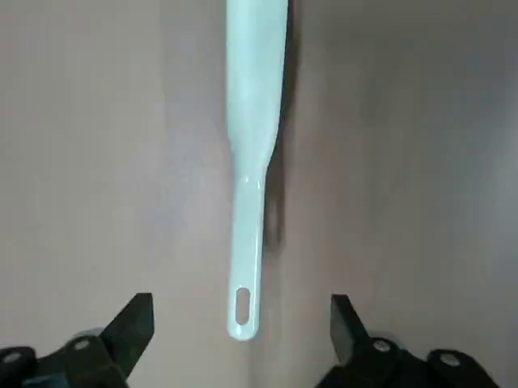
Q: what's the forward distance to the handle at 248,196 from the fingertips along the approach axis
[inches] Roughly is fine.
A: Around 3 in
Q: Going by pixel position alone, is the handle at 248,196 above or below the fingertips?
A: Above
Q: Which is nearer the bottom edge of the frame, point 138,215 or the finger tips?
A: The finger tips
